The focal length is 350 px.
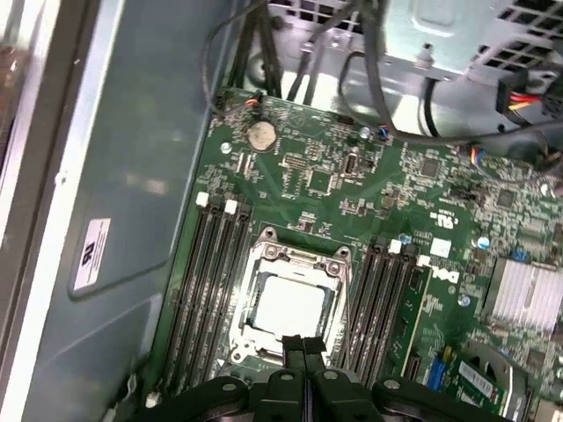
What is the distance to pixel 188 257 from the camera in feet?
0.824

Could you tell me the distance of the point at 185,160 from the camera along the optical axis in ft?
0.762

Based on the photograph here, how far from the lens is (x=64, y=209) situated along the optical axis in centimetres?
10.7

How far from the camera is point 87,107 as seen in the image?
10.6 cm

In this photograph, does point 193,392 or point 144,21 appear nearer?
point 193,392

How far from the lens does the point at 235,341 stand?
253 millimetres

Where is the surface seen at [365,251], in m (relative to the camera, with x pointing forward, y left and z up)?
(0.252, -0.061, -0.026)

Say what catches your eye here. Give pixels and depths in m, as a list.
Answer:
- cpu cover [299, 261]: 0.248 m

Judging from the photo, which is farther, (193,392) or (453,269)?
(453,269)

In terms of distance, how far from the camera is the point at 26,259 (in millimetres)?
107

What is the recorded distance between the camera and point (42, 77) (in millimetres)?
105

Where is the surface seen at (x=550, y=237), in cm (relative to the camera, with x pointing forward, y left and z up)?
(24.8, -19.4, -1.6)

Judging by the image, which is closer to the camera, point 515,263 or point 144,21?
point 144,21

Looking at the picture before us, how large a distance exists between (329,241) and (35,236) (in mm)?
184

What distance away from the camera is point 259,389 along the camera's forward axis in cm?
11.1

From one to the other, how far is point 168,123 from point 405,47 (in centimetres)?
12.8

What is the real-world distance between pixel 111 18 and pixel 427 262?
0.706 feet

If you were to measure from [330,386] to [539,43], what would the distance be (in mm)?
241
